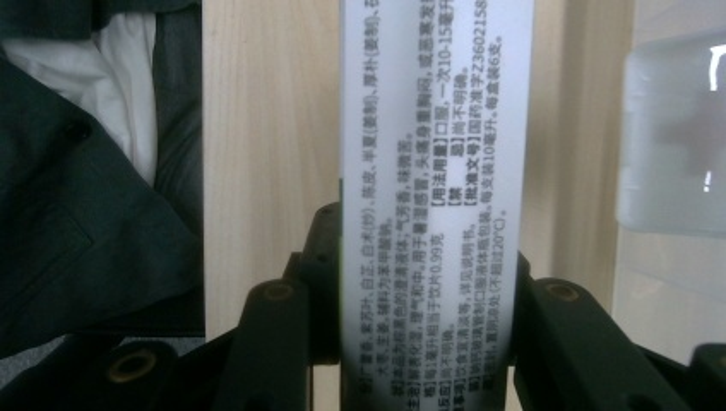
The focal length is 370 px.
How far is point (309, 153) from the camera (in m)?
0.189
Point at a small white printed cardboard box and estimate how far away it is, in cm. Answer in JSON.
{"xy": [437, 172], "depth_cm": 6.1}
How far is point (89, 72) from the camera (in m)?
0.239
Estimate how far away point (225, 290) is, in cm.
19.4
